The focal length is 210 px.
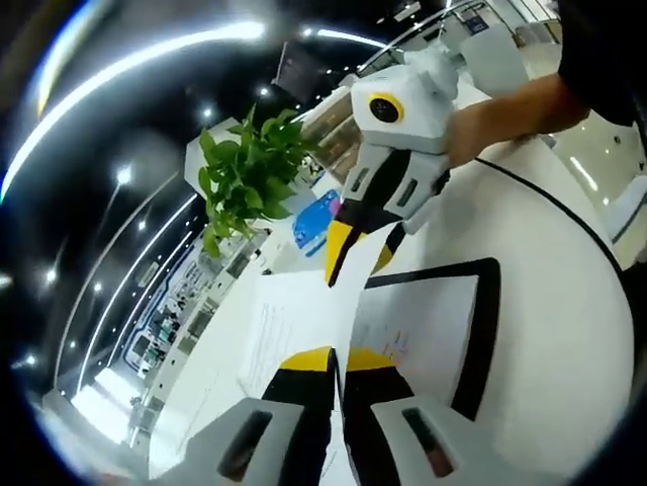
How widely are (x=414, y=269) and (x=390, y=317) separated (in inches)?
2.04

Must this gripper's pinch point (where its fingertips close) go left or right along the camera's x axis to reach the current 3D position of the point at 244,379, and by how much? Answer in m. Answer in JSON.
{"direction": "left", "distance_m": 0.132}

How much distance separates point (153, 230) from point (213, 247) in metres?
4.692

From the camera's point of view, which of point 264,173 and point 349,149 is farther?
point 349,149

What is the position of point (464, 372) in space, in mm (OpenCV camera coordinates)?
(77, 73, 94)

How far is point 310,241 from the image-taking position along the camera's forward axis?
0.435 metres

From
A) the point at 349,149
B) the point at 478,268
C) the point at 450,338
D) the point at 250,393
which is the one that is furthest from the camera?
the point at 349,149

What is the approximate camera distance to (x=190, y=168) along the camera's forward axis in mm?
2873

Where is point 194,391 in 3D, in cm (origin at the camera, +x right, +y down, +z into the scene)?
(-37.1, 38.5, 39.0)

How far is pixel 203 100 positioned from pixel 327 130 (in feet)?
10.523

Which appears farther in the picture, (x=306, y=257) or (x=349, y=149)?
(x=349, y=149)

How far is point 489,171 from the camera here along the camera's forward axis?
18.6 centimetres

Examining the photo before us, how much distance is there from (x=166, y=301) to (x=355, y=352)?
5.818 m

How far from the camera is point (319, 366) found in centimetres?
8.5

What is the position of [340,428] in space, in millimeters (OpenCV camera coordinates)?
(5, 126, 111)

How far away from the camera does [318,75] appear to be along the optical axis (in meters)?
1.134

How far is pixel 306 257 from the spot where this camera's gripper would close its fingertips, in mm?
315

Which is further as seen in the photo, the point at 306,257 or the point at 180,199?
the point at 180,199

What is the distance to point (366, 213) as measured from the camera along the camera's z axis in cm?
17.3

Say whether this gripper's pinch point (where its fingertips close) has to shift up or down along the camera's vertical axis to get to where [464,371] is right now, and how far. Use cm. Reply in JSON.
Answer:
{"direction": "down", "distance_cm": 2.2}

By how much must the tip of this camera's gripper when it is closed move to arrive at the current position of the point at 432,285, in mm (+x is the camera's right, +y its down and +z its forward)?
(81, -21, 32)

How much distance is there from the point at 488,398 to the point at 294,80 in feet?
6.066

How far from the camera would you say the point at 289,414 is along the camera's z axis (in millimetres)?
50

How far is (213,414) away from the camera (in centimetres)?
24.5

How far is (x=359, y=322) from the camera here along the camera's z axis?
7.45 inches

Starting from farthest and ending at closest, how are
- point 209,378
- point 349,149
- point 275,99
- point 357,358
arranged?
point 275,99
point 349,149
point 209,378
point 357,358

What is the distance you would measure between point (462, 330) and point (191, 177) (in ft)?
13.430
